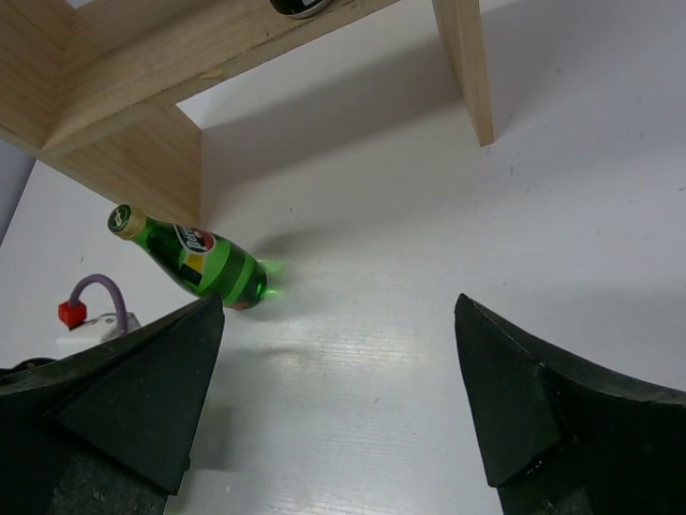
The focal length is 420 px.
what depth is the point at [364, 319] at
In mm, please.
Answer: 432 millimeters
what depth is the point at [477, 55] at
In mm, please.
Answer: 348 millimeters
what depth is the point at [176, 218] at
In mm, please.
Answer: 526 millimeters
what depth is the point at [114, 315] at
In mm, please.
Answer: 383 millimeters
what depth is the point at [28, 374] at
In mm, please.
Answer: 79 millimeters
what depth is the point at [204, 37] at
In mm, please.
Answer: 341 millimeters
distance from camera to the point at [651, 233] in mm?
Answer: 364 millimeters
How far is the point at [651, 233] to the point at [477, 55] in mm?
Answer: 216 millimeters
